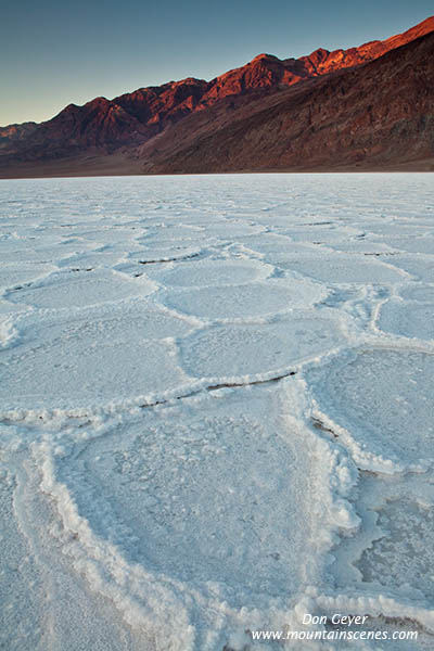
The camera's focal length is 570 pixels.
the cracked salt plate at (199, 513) width, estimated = 3.6 feet.
distance camera to the cracked salt plate at (199, 513) = 7.8 feet.
